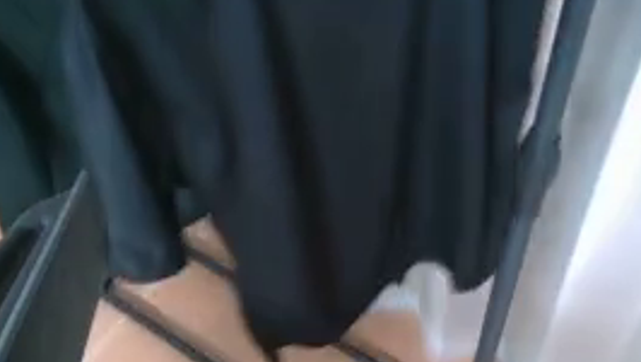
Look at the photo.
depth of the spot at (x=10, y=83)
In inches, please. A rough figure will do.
26 inches
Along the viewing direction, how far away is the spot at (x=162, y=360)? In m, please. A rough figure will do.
1.34 metres
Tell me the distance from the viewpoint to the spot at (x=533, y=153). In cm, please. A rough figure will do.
59 centimetres
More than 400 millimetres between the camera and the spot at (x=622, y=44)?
Yes
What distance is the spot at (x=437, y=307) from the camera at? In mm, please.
1296 millimetres
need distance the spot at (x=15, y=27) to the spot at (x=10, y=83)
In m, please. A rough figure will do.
0.07 metres
